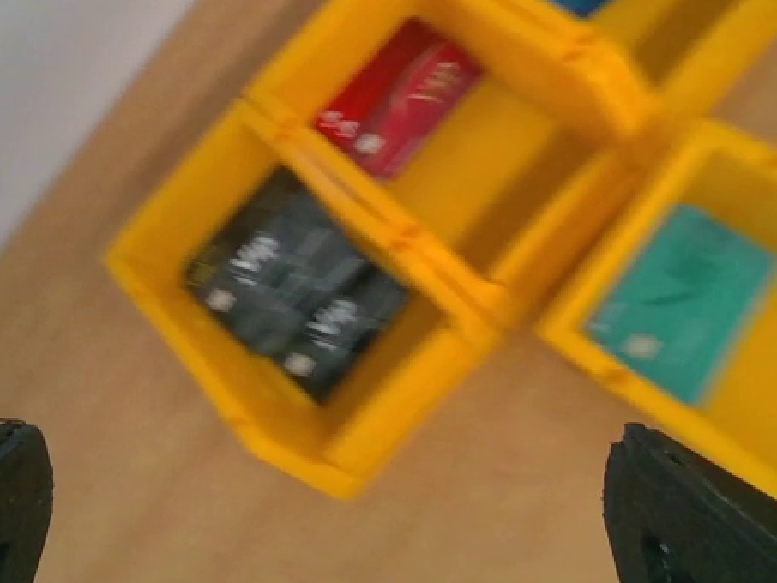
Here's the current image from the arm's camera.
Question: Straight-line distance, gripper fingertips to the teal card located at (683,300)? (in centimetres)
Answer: 30.3 centimetres

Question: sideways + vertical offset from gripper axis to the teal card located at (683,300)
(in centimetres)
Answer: 17.9 centimetres to the right / 10.9 centimetres down

